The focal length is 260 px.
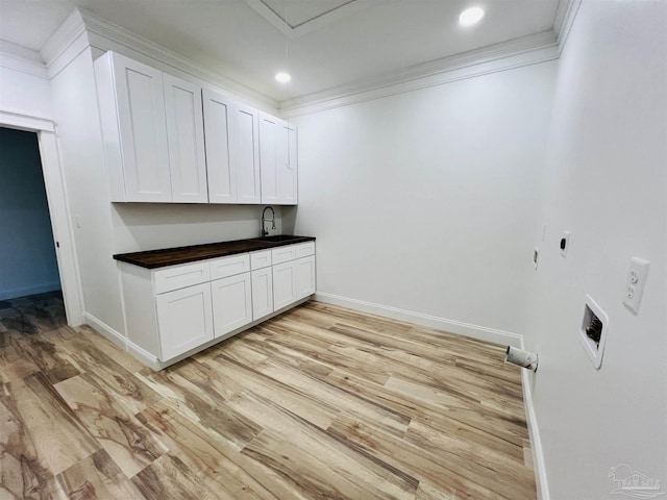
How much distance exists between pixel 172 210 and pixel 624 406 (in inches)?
125

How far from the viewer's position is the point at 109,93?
1991 millimetres

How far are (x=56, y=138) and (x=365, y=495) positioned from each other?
3.94 metres

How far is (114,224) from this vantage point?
2223 mm

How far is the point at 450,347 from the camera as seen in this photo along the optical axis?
99.0 inches

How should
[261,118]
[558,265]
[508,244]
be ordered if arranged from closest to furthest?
[558,265], [508,244], [261,118]

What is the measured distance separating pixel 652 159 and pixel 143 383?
9.33 feet

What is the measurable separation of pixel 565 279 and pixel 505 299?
4.76ft

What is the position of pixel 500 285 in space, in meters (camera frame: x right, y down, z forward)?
(1.62, 0.35, 2.51)

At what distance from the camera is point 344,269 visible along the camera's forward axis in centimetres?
345

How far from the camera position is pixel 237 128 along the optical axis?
9.20ft

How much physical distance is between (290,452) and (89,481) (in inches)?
38.3

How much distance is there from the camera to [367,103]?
9.87 feet

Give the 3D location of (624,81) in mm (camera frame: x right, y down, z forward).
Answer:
(869, -502, 776)

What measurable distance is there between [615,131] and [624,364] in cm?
70

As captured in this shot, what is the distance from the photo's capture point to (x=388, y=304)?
3168 millimetres

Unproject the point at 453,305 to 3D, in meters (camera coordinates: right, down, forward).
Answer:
(1.28, 0.59, 2.76)

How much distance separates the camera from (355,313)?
11.0ft

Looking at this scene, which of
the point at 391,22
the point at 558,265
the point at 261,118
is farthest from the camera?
the point at 261,118

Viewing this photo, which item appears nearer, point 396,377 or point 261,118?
point 396,377

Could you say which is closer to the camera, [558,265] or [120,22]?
[558,265]

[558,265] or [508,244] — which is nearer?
[558,265]

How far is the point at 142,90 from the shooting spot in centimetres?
209
